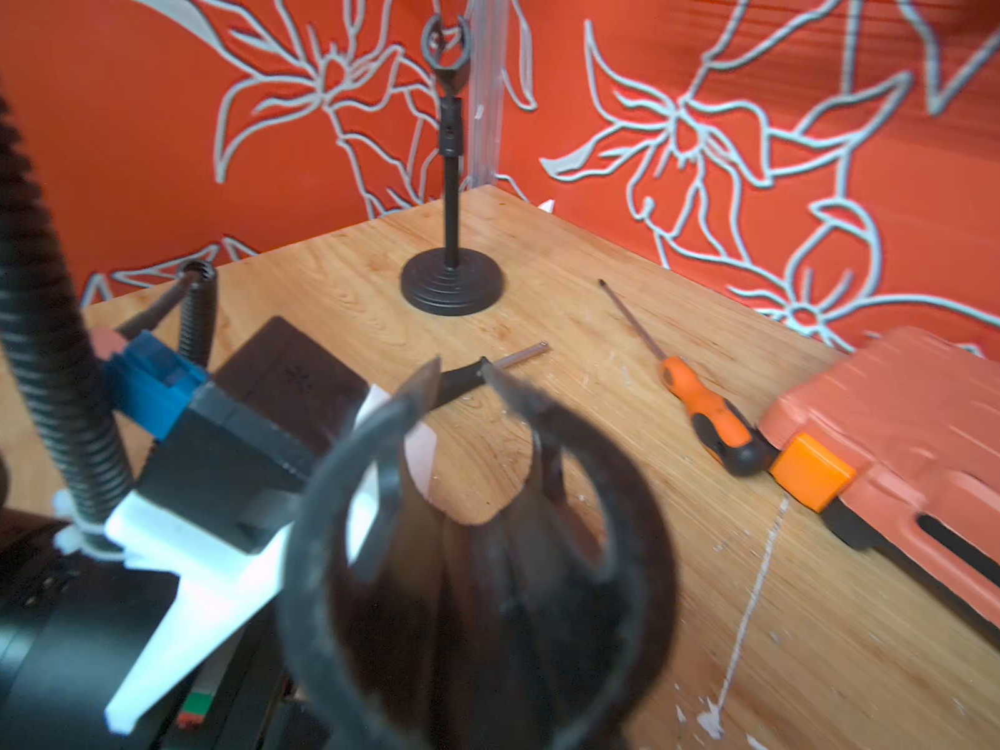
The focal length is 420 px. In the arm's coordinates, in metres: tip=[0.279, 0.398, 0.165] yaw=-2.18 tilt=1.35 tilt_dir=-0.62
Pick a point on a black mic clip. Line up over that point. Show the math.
Black mic clip: pixel (451, 80)
Spot straight below the gripper: below the image
Error right in the image ≈ -0.024 m
Error up in the image ≈ 0.356 m
Image right, in the arm's axes = (cos(yaw), sin(yaw)) = (cos(-2.18), sin(-2.18)) = (-0.572, -0.820)
Image up, in the arm's axes = (-sin(yaw), cos(yaw)) = (0.820, -0.572)
Move = error right × image right + error up × image up = -0.024 × (-0.572, -0.820) + 0.356 × (0.820, -0.572) = (0.306, -0.184) m
Goal = tip + move = (0.279, 0.398) + (0.306, -0.184) = (0.585, 0.214) m
Distance to move = √(0.306² + (-0.184)²) = 0.357 m
Lined up before moving (within 0.02 m)? 0.357 ≥ 0.02, so no
